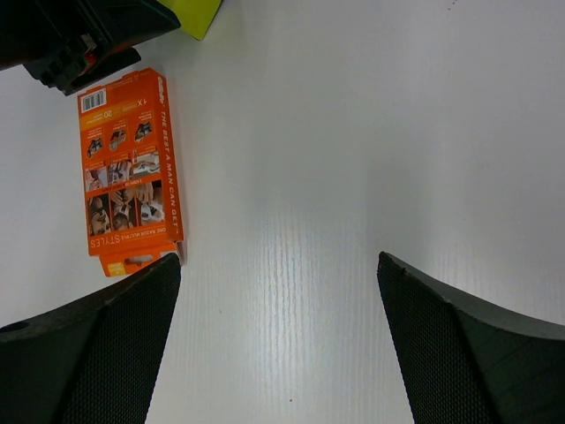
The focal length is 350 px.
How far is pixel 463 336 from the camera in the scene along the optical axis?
0.079 meters

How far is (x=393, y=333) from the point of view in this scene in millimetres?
128

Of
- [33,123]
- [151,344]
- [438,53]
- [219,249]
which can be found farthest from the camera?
[33,123]

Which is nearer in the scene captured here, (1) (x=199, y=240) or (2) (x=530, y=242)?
(2) (x=530, y=242)

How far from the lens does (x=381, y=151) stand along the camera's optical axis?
0.918 ft

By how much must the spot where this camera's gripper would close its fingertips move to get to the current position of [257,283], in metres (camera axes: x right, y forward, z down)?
(-0.019, 0.159, 0.042)

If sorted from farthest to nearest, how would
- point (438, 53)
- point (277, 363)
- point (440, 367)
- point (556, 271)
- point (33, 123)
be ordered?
point (33, 123) → point (277, 363) → point (438, 53) → point (556, 271) → point (440, 367)

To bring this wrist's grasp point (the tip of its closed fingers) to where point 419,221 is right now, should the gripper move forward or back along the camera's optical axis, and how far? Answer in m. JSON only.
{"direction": "forward", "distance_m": 0.117}

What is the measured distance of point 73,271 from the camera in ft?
1.255

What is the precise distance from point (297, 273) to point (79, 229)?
25.9 centimetres

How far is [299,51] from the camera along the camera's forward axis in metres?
0.310

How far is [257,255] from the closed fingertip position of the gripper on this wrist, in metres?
0.163

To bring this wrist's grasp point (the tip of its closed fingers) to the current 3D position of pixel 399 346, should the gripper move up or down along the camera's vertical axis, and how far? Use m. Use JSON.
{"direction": "down", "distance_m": 0.027}

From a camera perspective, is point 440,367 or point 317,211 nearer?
point 440,367

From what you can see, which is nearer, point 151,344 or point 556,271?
point 151,344

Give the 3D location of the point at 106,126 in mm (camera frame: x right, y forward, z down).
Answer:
(-178, 349, -88)

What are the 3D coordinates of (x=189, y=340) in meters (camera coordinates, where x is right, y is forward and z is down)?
(-0.087, 0.327, 0.121)

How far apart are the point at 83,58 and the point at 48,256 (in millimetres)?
251

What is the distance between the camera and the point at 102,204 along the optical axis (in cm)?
34.3

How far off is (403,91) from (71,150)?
362 millimetres

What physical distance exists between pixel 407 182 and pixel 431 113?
5.7 cm

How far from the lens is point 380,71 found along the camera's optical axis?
0.934ft

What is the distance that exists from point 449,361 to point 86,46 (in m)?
0.291

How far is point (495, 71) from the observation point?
0.256 metres

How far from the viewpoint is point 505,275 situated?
0.245 metres

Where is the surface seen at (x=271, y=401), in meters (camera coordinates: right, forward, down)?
(-0.008, 0.296, 0.163)
